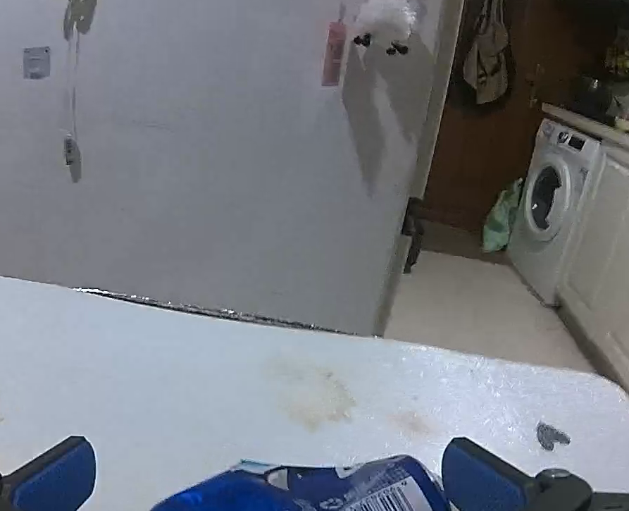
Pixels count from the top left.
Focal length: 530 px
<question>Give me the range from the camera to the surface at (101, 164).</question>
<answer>33.7 inches</answer>
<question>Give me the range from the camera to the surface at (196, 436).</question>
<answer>10.1 inches</answer>
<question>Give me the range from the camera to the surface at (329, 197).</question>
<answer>34.7 inches</answer>
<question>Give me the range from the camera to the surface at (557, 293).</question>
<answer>90.2 inches</answer>
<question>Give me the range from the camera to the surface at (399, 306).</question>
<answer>82.3 inches</answer>
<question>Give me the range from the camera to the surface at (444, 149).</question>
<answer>113.8 inches</answer>
